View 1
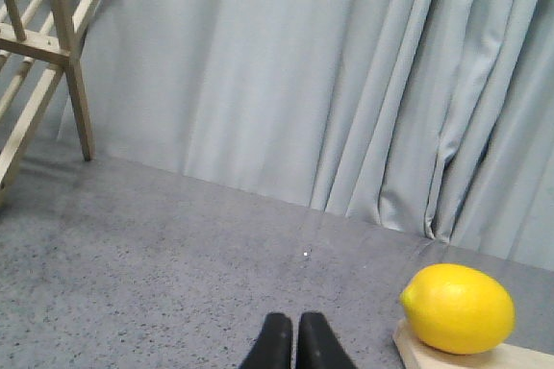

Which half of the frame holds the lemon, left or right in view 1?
Right
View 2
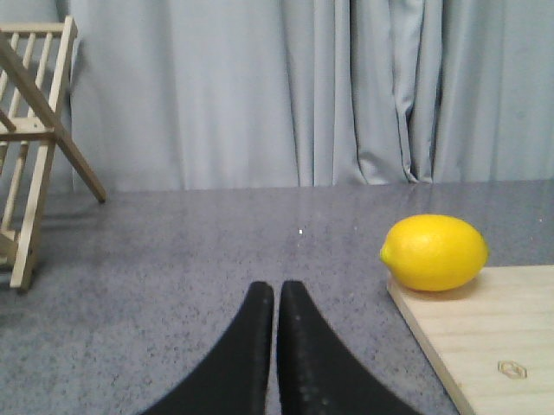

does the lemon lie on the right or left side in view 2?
Right
